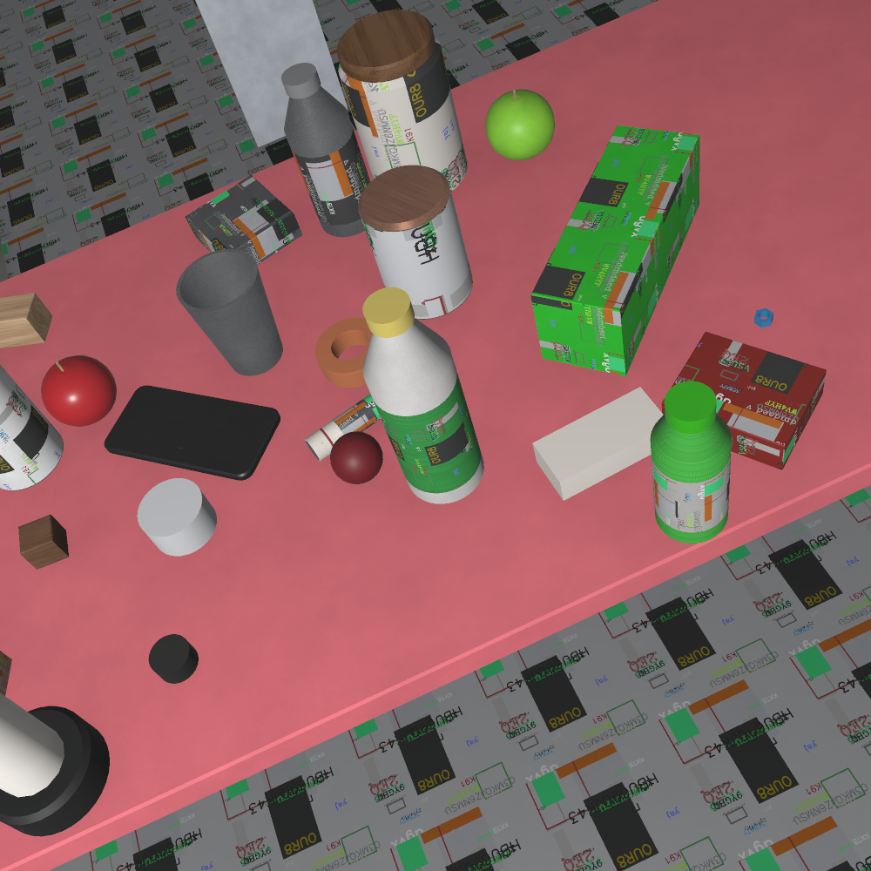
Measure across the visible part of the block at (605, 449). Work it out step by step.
Physical size: about 4.7 cm
Edges: (587, 415), (617, 472)
Size in the image = sqrt((617 - 587)^2 + (472 - 415)^2) = 64 px
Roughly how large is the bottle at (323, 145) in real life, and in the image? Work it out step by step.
Physical size: about 16.0 cm
Edges: (297, 65), (353, 234)
Size in the image = sqrt((353 - 297)^2 + (234 - 65)^2) = 178 px
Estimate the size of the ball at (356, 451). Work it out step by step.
Physical size: about 3.9 cm
Edges: (356, 431), (356, 483)
Size in the image = 483 - 431 = 52 px
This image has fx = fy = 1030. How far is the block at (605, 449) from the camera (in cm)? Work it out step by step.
Distance from the camera = focal length * physical size / size in the image = 1030 * 4.7 / 64 = 75.6 cm
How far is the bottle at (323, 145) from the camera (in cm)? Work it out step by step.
Distance from the camera = focal length * physical size / size in the image = 1030 * 16.0 / 178 = 92.6 cm
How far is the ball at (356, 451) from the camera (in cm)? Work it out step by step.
Distance from the camera = focal length * physical size / size in the image = 1030 * 3.9 / 52 = 77.2 cm
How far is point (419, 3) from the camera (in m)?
2.460
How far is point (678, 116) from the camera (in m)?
0.952
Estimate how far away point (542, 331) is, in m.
0.788
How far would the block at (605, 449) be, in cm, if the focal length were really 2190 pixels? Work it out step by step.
Distance from the camera = focal length * physical size / size in the image = 2190 * 4.7 / 64 = 160.8 cm
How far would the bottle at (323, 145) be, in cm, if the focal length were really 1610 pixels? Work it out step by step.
Distance from the camera = focal length * physical size / size in the image = 1610 * 16.0 / 178 = 144.7 cm
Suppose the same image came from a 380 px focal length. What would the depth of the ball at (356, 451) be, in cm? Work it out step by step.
Distance from the camera = focal length * physical size / size in the image = 380 * 3.9 / 52 = 28.5 cm
